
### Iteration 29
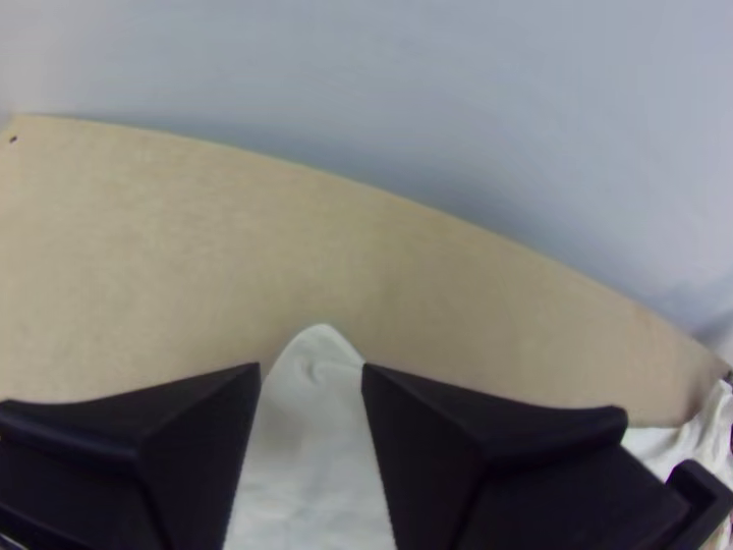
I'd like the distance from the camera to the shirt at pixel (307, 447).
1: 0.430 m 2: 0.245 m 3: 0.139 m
3: 0.139 m
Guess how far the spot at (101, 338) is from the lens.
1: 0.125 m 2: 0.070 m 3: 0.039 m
1: 0.125 m
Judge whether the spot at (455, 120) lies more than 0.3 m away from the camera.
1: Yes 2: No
2: No

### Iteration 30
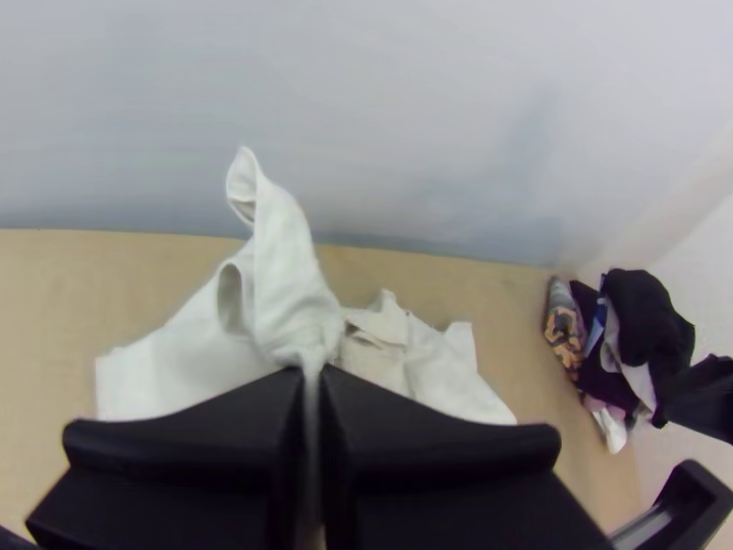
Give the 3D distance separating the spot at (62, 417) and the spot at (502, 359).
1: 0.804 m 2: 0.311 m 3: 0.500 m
3: 0.500 m
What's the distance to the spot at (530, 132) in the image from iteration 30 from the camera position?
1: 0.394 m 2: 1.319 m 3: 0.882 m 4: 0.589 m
1: 0.394 m
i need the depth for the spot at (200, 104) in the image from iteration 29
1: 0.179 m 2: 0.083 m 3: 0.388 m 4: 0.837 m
1: 0.179 m

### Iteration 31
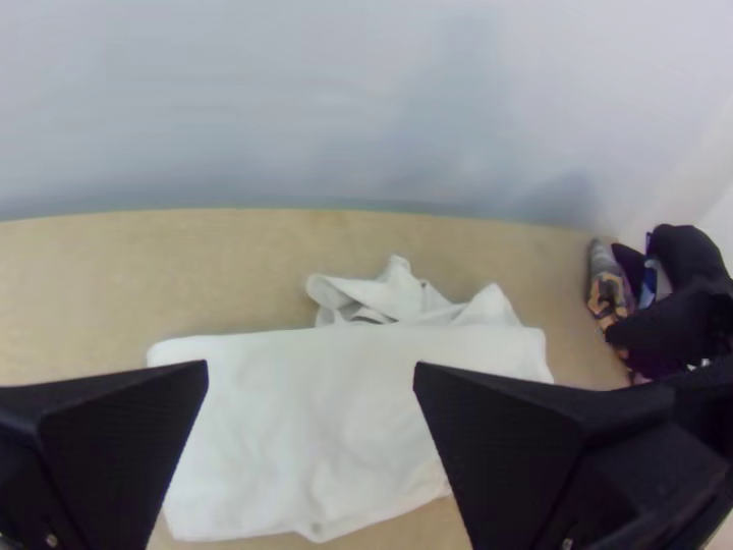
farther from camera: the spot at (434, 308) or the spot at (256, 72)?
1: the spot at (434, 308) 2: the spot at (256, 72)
1: the spot at (434, 308)

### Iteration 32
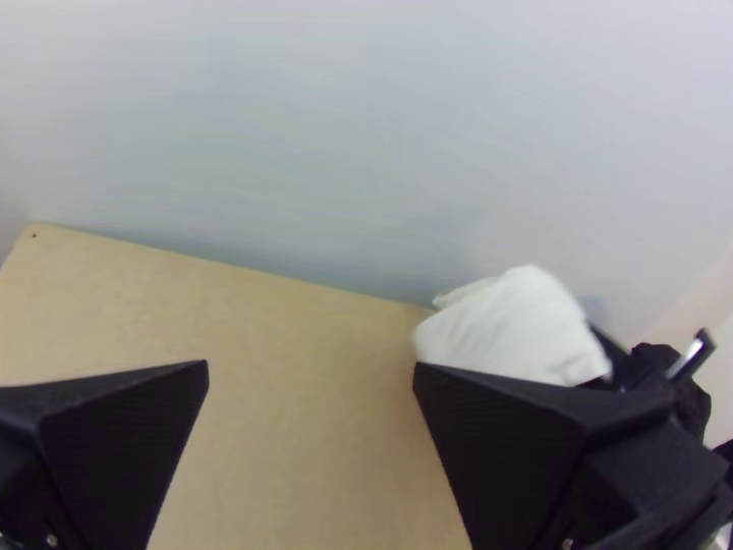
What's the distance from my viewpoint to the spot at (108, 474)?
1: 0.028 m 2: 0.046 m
2: 0.046 m
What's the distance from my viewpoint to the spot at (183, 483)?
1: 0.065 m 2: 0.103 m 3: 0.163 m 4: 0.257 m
4: 0.257 m
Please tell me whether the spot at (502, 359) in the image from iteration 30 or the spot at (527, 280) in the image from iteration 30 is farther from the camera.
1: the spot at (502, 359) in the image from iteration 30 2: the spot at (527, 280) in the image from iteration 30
2: the spot at (527, 280) in the image from iteration 30
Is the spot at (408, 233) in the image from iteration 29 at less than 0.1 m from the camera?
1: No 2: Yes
1: No
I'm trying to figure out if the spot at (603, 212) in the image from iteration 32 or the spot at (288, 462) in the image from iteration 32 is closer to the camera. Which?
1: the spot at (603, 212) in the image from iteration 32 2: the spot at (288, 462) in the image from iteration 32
2: the spot at (288, 462) in the image from iteration 32
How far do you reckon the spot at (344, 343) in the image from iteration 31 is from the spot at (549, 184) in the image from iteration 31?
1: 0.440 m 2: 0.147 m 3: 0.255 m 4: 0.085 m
1: 0.440 m
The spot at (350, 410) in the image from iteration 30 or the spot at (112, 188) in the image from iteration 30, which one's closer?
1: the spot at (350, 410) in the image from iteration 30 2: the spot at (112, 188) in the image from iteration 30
1: the spot at (350, 410) in the image from iteration 30
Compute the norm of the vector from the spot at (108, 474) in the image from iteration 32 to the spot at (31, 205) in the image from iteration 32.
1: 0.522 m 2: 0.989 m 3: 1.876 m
1: 0.522 m
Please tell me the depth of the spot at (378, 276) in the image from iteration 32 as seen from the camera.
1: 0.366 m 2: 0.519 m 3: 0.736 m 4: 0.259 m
2: 0.519 m
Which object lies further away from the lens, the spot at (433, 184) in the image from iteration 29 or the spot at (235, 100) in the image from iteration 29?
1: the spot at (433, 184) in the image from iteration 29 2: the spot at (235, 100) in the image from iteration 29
1: the spot at (433, 184) in the image from iteration 29
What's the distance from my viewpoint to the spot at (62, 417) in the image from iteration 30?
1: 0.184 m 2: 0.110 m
1: 0.184 m
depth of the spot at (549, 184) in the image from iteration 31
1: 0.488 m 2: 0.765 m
1: 0.488 m
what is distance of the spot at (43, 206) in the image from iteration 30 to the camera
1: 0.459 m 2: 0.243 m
2: 0.243 m
